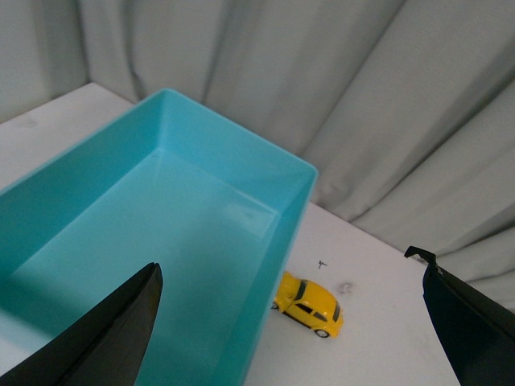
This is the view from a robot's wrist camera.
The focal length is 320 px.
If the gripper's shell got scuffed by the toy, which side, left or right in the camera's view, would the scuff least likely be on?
left
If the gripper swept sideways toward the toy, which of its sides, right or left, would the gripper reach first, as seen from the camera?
left
